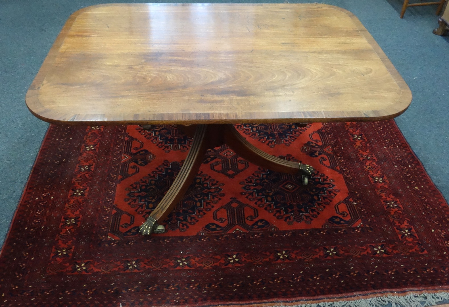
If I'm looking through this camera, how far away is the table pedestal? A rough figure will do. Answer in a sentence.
The table pedestal is at a depth of 7 feet.
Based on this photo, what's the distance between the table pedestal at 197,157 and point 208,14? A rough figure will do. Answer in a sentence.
Taking depth into account, the table pedestal at 197,157 and point 208,14 are 2 feet apart.
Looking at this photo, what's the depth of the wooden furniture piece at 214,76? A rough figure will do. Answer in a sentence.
The wooden furniture piece at 214,76 is at a depth of 5 feet.
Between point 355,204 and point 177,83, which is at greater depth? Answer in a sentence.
Between point 355,204 and point 177,83, the one lying at greater depth is point 355,204.
